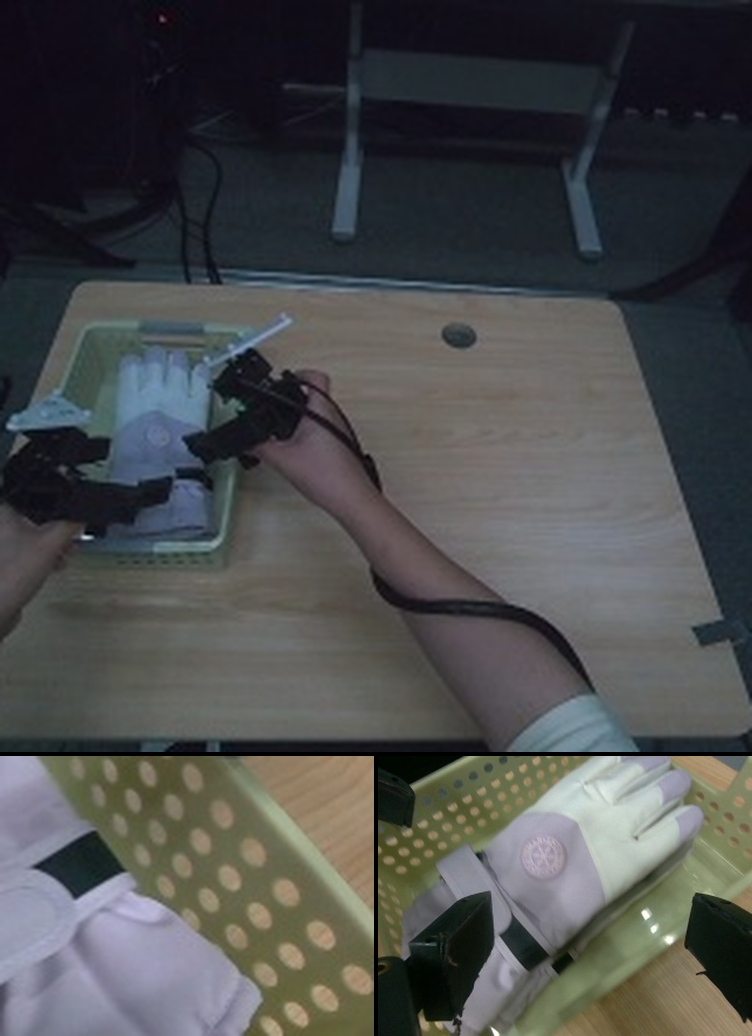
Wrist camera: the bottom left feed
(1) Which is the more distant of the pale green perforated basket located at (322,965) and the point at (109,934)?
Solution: the pale green perforated basket located at (322,965)
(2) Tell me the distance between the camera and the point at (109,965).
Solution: roughly 6.3 inches
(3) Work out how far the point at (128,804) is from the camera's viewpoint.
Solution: roughly 8.5 inches
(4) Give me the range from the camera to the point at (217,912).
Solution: roughly 8.1 inches
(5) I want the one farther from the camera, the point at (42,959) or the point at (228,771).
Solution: the point at (228,771)
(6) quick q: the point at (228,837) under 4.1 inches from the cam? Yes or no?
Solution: no
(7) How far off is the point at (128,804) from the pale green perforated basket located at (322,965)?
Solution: roughly 3.3 inches
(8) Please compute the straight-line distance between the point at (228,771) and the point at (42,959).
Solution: roughly 3.1 inches
